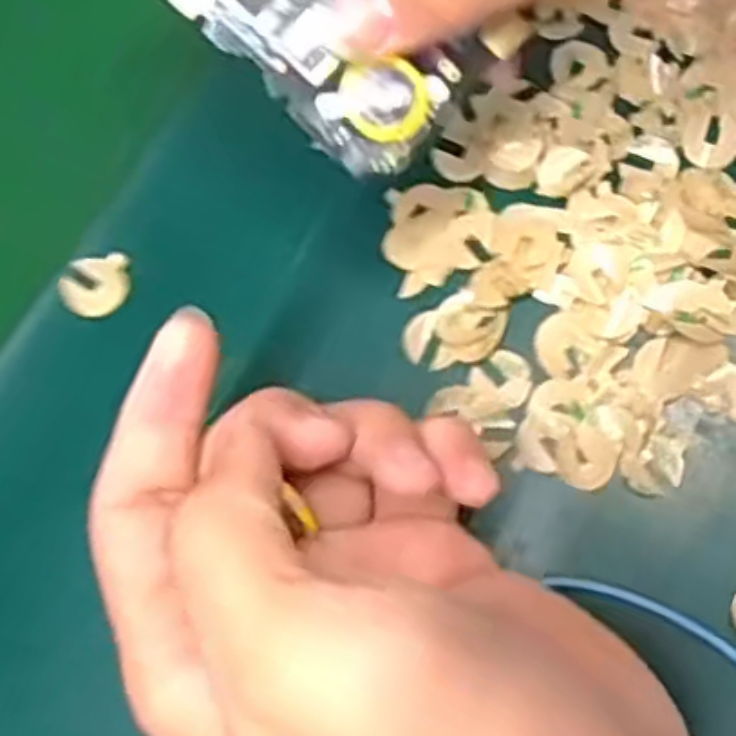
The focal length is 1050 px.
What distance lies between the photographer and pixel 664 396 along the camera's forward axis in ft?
0.946

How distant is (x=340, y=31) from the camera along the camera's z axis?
24.4 centimetres

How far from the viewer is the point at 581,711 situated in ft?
0.632

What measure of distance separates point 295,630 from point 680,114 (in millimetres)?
201

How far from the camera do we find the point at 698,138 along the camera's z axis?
30.6 cm

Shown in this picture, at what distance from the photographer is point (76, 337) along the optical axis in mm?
337

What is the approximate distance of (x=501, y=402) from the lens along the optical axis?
0.988 feet

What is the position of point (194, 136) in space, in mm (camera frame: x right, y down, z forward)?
(-52, -73, 340)

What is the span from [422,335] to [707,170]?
0.099 metres

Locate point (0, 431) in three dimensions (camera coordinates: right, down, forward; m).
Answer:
(-0.103, 0.018, 0.331)

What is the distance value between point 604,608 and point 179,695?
12.0 centimetres

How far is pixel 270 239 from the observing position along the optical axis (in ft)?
1.090

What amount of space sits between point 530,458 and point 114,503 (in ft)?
0.361

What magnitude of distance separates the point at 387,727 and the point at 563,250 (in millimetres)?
163

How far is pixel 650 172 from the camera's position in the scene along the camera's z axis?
1.009 ft

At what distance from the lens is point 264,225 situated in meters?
0.333

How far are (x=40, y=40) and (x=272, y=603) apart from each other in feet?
1.014

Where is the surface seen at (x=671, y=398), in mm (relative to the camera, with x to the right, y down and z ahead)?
(86, 9, 288)
